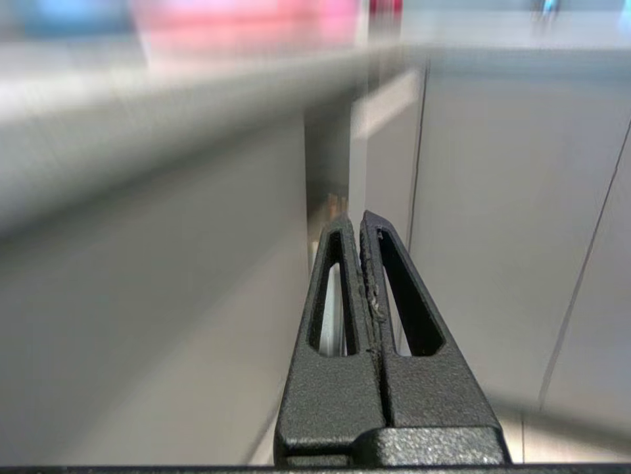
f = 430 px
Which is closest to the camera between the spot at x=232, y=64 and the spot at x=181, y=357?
The spot at x=232, y=64 is the nearer one.
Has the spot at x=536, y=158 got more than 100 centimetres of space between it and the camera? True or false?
false
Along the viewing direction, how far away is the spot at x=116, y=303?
It's 25.3 centimetres away.
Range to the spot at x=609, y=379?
The spot at x=609, y=379 sits about 85.0 centimetres away.
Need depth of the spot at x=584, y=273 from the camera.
About 77.3 centimetres from the camera.
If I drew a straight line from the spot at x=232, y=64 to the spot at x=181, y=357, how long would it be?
About 21.2 centimetres, straight-line.
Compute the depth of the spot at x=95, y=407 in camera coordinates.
25.3 centimetres.
